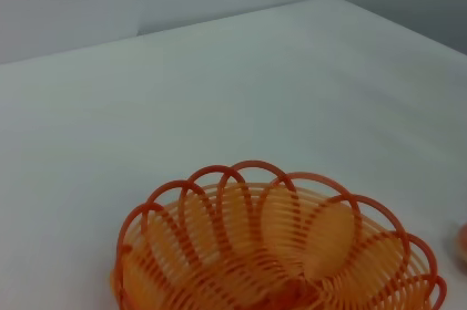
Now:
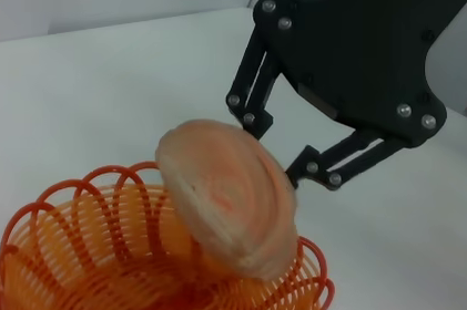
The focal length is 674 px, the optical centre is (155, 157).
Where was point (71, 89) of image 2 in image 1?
[163, 89]
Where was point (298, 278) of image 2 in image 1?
[406, 275]
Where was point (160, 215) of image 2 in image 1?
[261, 212]
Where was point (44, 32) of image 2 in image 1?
[133, 34]
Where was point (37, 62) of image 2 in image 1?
[128, 64]
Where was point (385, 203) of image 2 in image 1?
out of view
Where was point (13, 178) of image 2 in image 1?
[116, 179]
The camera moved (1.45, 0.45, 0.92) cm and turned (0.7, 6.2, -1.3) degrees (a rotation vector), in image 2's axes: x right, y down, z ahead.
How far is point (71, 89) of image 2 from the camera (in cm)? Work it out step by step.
Same point in image 1: (163, 89)
Lens distortion: small
Without the rotation = (163, 89) rotated by (-0.7, -6.2, 1.3) degrees = (91, 96)
Parallax in x = 91 - 71 = 20 px
Pixels from centre = 91 - 155 = -64 px
Depth = (focal length * move right - pixels from centre * move ahead) / parallax = (674 * 1.45 - (-64) * 0.92) / 20 = (977.3 - (-58.88)) / 20 = 1036.18 / 20 = 51.8 cm
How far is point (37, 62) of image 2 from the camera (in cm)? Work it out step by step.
Same point in image 1: (128, 64)
Lens distortion: small
Without the rotation = (128, 64) rotated by (-0.7, -6.2, 1.3) degrees = (57, 70)
Parallax in x = 57 - 37 = 20 px
Pixels from centre = 57 - 155 = -98 px
Depth = (focal length * move right - pixels from centre * move ahead) / parallax = (674 * 1.45 - (-98) * 0.92) / 20 = (977.3 - (-90.16)) / 20 = 1067.46 / 20 = 53.4 cm
